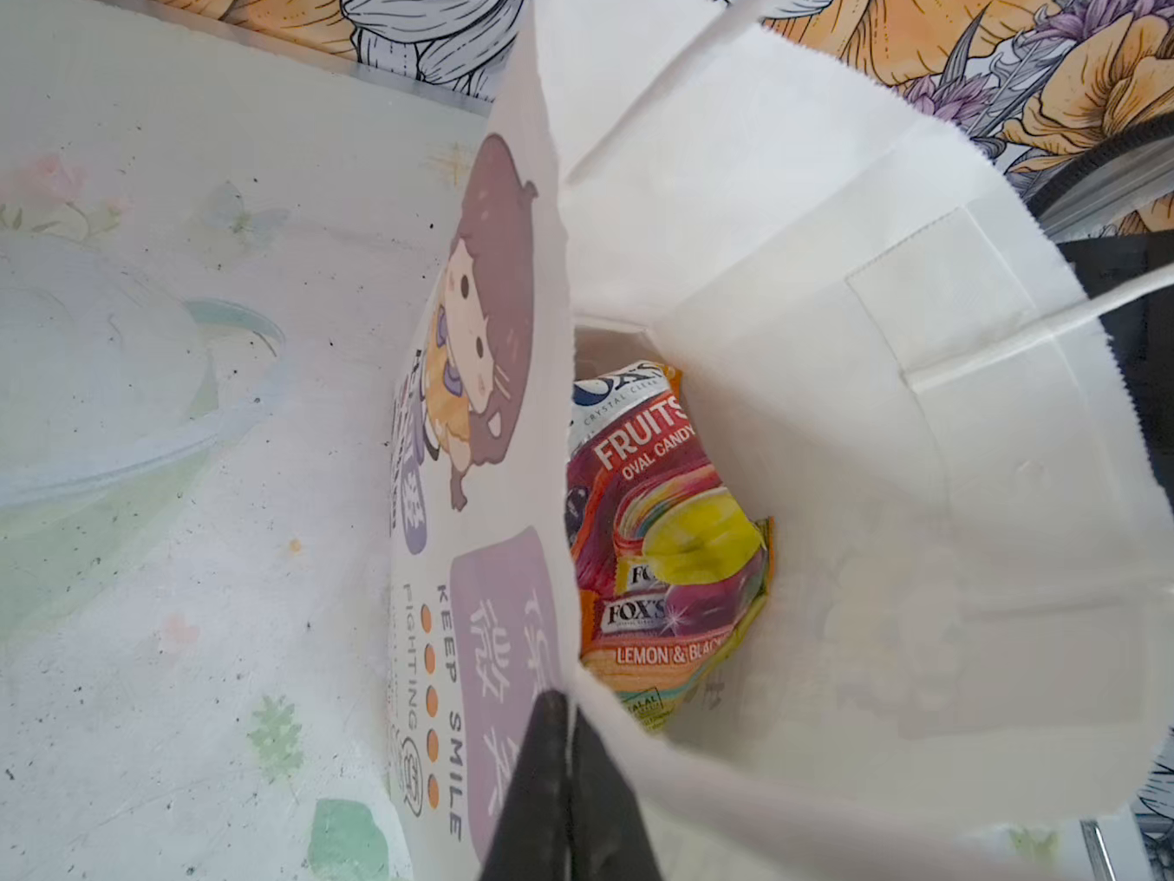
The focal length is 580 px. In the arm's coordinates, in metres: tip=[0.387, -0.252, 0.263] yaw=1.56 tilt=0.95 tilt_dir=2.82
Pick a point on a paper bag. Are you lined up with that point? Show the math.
Paper bag: pixel (797, 236)
Where the gripper would land, going straight down: (482, 713)
Gap right in the picture ≈ 0.102 m
Gap up in the picture ≈ 0.140 m
Picture right, in the arm's axes = (cos(yaw), sin(yaw)) = (cos(1.56), sin(1.56)) = (0.011, 1.000)
Picture up, in the arm's axes = (-sin(yaw), cos(yaw)) = (-1.000, 0.011)
Move = gap right * picture right + gap up * picture up = 0.102 * (0.011, 1.000) + 0.140 * (-1.000, 0.011) = (-0.139, 0.104) m
New position = tip + move = (0.387, -0.252) + (-0.139, 0.104) = (0.248, -0.148) m
Length of the move = sqrt((-0.139)^2 + 0.104^2) = 0.174 m
Lined up (within 0.02 m)? 0.174 >= 0.02, so no
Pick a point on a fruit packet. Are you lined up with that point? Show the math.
Fruit packet: pixel (670, 551)
Where the gripper would land, going straight down: (482, 713)
Gap right in the picture ≈ 0.086 m
Gap up in the picture ≈ 0.048 m
Picture right, in the arm's axes = (cos(yaw), sin(yaw)) = (cos(1.56), sin(1.56)) = (0.011, 1.000)
Picture up, in the arm's axes = (-sin(yaw), cos(yaw)) = (-1.000, 0.011)
Move = gap right * picture right + gap up * picture up = 0.086 * (0.011, 1.000) + 0.048 * (-1.000, 0.011) = (-0.047, 0.087) m
New position = tip + move = (0.387, -0.252) + (-0.047, 0.087) = (0.340, -0.165) m
Length of the move = sqrt((-0.047)^2 + 0.087^2) = 0.099 m
Lined up (within 0.02 m)? 0.099 >= 0.02, so no
